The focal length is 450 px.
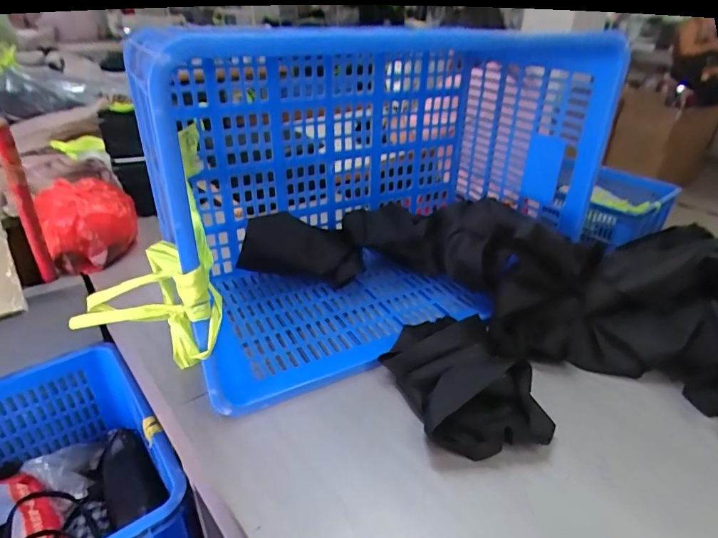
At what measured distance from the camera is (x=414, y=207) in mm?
930

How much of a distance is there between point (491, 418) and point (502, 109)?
1.759 feet

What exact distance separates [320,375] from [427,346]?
146 mm

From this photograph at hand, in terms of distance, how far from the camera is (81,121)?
4.151ft

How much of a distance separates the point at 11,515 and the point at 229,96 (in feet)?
2.47

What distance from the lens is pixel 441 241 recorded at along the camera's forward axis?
0.76 metres

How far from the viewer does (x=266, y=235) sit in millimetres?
742

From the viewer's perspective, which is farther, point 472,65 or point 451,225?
point 472,65

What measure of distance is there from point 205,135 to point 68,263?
356mm

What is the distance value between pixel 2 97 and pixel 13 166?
3.485 feet

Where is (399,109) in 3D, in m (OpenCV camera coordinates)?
(0.075, -0.293, 0.835)

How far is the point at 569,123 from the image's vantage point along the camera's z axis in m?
0.73

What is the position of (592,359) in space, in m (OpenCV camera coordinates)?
(0.328, 0.128, 0.638)

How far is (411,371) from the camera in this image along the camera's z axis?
1.963 feet

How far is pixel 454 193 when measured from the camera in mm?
955

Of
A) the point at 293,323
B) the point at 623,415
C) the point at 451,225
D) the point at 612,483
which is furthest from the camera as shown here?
the point at 451,225

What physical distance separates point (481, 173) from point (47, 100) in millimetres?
1407

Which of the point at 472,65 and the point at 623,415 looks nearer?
the point at 623,415

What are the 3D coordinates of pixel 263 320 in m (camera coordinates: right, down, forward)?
(-0.146, 0.079, 0.694)

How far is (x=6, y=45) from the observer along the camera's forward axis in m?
1.88

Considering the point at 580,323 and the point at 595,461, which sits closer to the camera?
the point at 595,461

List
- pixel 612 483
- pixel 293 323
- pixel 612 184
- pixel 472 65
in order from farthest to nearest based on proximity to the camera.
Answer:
pixel 612 184 > pixel 472 65 > pixel 293 323 > pixel 612 483

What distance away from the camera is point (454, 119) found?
0.89m
